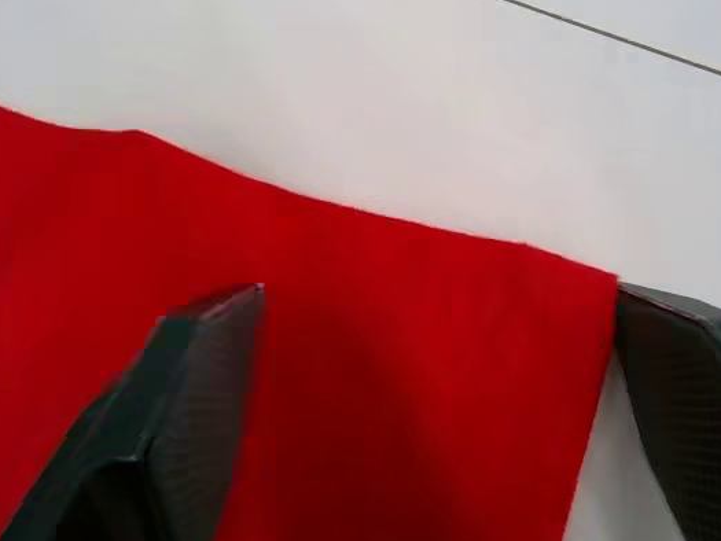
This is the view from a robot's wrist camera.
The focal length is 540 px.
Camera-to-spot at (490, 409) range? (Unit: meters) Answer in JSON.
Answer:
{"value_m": 0.09}
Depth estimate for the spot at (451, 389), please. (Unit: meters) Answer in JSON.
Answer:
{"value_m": 0.09}
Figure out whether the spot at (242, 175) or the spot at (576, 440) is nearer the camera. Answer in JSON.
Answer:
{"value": "spot at (576, 440)"}
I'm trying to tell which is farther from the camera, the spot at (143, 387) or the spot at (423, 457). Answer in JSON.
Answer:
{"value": "spot at (423, 457)"}
